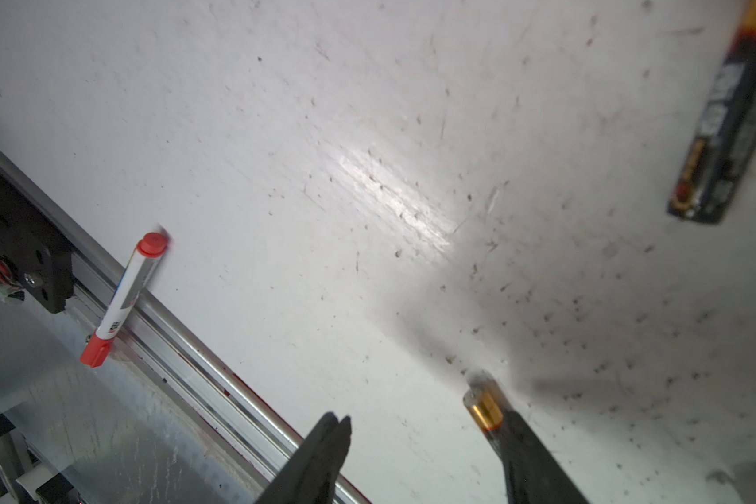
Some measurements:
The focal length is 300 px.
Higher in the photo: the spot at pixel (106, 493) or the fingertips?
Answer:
the fingertips
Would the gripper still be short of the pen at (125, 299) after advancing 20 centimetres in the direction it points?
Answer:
no
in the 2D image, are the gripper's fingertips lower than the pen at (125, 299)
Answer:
yes
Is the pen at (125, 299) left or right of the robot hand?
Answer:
left
